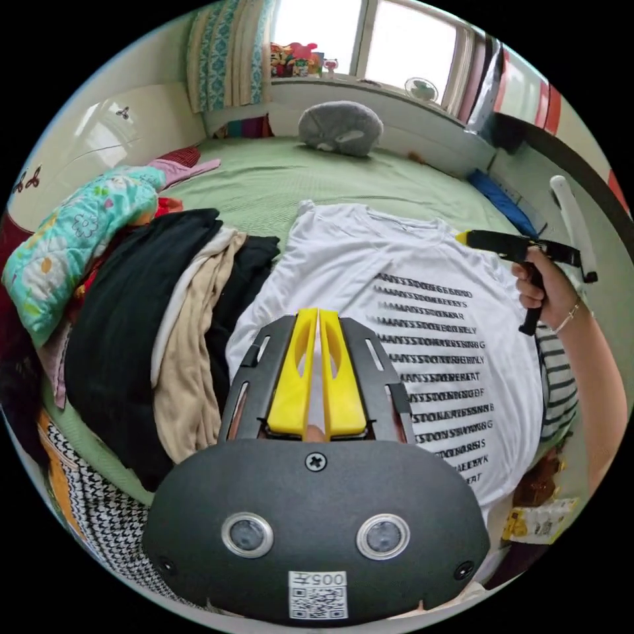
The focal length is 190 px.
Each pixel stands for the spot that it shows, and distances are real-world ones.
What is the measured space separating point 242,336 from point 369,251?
0.267 m

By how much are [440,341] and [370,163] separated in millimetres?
952

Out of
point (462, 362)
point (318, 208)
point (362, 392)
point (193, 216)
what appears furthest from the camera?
point (318, 208)

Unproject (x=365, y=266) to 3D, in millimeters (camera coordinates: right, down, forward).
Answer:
(79, -97, 310)

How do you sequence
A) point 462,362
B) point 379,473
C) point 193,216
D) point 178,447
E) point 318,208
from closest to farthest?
point 379,473 < point 178,447 < point 193,216 < point 462,362 < point 318,208

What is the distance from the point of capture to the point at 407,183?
0.630 m

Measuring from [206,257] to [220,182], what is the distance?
531 millimetres

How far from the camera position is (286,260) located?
270 mm

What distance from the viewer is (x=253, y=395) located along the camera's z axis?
0.071m

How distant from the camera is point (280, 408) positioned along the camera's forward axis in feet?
0.222

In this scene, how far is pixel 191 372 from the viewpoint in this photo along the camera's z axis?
0.142 metres

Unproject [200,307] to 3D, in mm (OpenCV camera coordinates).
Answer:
(-124, -15, 169)

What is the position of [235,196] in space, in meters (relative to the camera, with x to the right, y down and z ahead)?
(-0.244, -0.363, 0.433)

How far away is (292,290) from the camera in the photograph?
255 mm

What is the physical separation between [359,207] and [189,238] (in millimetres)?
375

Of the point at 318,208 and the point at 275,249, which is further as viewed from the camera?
the point at 318,208

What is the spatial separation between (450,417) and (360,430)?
259mm

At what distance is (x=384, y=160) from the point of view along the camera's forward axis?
0.790m

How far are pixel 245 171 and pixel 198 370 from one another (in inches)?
29.10

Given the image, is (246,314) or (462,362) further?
(462,362)

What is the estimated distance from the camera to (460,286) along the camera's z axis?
13.03 inches

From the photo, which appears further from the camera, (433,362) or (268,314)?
(433,362)

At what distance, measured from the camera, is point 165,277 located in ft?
0.510
